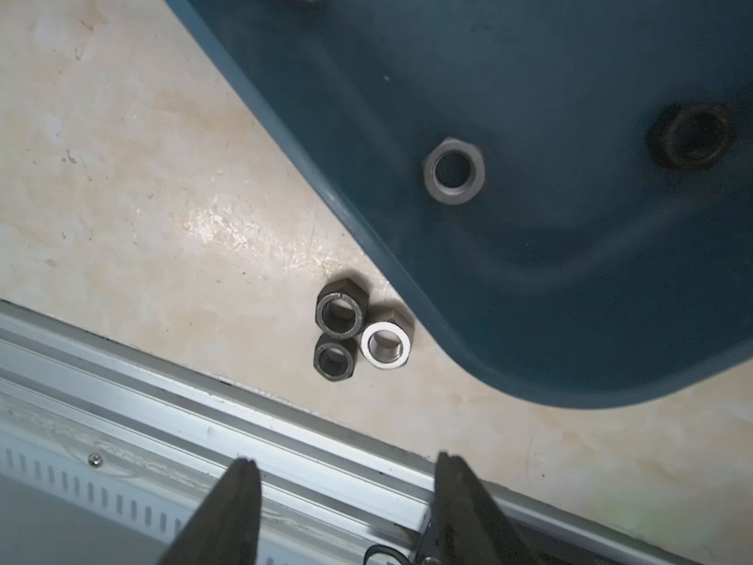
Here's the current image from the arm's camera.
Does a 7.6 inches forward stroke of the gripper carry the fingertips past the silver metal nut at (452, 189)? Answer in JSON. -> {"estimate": true}
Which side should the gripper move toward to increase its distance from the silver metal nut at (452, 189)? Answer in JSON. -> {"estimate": "left"}
